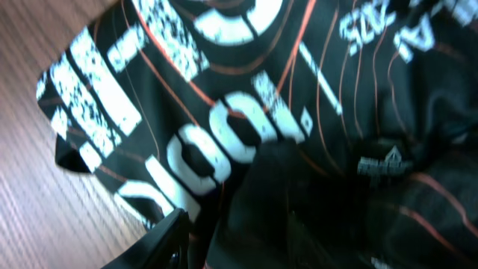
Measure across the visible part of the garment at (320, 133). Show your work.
Physical size ≈ 16.0 cm
Opposite edges: (58, 133), (467, 133)
Size in pixels = 467 - 58 = 409 px
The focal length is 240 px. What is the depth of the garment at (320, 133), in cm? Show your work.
Depth = focal length * physical size / size in pixels = 240 * 16.0 / 409 = 9.4 cm
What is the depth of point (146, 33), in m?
0.091
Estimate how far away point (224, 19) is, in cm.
8.8
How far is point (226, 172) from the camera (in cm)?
10.3
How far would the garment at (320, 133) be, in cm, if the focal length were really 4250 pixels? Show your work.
Depth = focal length * physical size / size in pixels = 4250 * 16.0 / 409 = 166.3 cm
